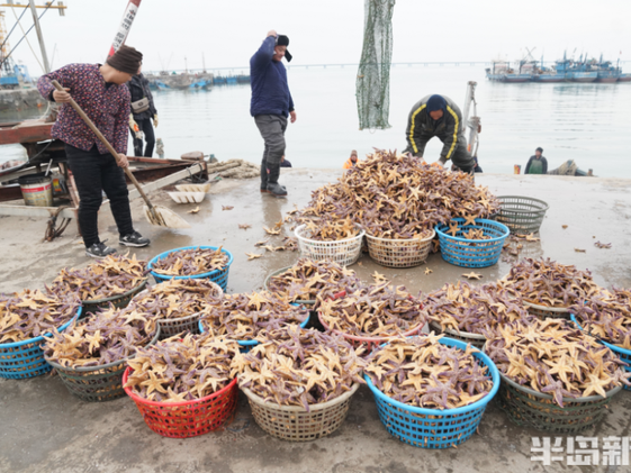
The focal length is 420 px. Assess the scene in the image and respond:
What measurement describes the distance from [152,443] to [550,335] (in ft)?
7.99

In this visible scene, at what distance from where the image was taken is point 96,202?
15.3ft

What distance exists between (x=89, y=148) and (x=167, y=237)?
1.54 meters

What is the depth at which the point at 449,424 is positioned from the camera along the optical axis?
2.19 m

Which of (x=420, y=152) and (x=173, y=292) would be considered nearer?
(x=173, y=292)

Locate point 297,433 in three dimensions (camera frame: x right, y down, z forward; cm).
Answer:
(-10, 108, 232)

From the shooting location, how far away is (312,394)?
7.51ft

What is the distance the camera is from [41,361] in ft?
9.72

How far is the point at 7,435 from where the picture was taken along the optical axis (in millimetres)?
2483

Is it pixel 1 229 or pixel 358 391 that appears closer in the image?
pixel 358 391

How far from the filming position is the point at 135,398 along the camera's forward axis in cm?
228

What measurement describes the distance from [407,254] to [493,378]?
6.96 feet

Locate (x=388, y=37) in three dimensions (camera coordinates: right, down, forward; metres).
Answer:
(1.30, -3.54, 7.46)

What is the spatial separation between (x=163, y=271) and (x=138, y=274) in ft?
0.69

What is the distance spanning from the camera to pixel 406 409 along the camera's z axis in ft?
7.07

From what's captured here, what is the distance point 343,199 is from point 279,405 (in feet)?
10.7

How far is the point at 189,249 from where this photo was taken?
165 inches

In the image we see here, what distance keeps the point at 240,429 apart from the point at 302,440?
38 cm

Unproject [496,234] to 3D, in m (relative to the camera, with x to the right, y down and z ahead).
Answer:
(2.01, -0.02, 4.63)

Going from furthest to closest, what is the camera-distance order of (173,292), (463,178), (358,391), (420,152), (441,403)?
(420,152) > (463,178) > (173,292) > (358,391) > (441,403)

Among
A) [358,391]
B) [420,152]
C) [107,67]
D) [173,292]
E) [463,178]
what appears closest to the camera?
[358,391]

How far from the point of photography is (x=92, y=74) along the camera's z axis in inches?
167

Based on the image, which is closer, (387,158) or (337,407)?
(337,407)
